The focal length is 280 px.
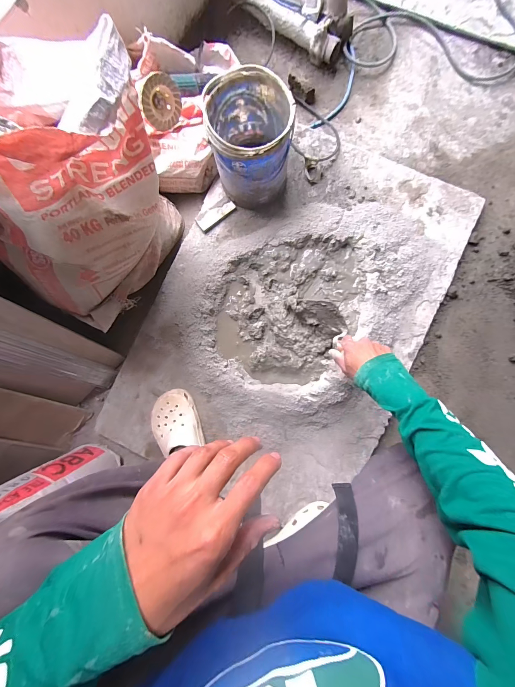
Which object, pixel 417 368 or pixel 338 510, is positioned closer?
pixel 338 510

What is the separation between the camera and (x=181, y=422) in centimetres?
64.8

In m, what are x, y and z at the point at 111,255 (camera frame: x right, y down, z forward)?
(-0.268, -0.162, 0.520)

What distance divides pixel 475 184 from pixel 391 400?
677 millimetres

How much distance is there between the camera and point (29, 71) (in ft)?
1.268

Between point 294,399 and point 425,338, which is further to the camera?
point 425,338

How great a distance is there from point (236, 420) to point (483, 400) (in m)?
0.606

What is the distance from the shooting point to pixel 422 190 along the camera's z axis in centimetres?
70.4

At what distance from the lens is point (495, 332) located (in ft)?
2.283

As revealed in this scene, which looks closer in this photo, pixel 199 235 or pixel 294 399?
pixel 294 399

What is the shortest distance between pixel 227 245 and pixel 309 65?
553 mm

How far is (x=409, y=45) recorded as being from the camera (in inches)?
29.71

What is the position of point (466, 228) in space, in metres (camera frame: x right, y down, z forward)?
(0.512, -0.282, 0.694)

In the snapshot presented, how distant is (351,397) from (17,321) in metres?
0.714

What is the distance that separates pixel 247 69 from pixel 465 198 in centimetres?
58.1

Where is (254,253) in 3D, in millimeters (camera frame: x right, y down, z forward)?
(-6, -217, 684)

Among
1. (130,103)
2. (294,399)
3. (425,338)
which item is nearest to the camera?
(130,103)

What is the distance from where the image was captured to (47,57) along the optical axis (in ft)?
1.265

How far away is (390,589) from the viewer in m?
0.404

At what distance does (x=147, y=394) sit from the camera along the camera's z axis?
70.6cm

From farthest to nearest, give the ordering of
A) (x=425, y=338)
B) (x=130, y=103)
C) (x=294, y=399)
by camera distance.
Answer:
(x=425, y=338)
(x=294, y=399)
(x=130, y=103)

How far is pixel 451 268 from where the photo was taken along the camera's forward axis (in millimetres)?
694

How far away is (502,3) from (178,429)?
53.14 inches
